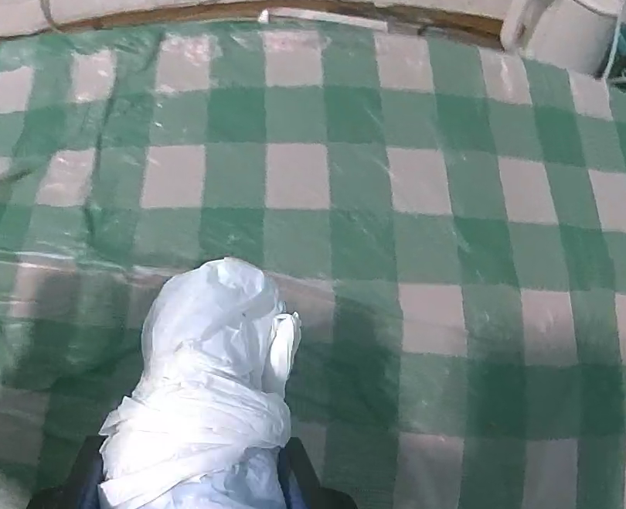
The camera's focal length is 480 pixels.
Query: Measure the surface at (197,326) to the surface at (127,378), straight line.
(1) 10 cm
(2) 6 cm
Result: 1
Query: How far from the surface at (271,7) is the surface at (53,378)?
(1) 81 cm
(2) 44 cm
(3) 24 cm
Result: 1
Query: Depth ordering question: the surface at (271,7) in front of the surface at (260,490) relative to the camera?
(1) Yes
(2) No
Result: 2
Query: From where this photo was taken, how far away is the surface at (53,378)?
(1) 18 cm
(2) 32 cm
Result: 1
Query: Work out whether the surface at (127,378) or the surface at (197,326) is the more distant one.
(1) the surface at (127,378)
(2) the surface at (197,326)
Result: 1
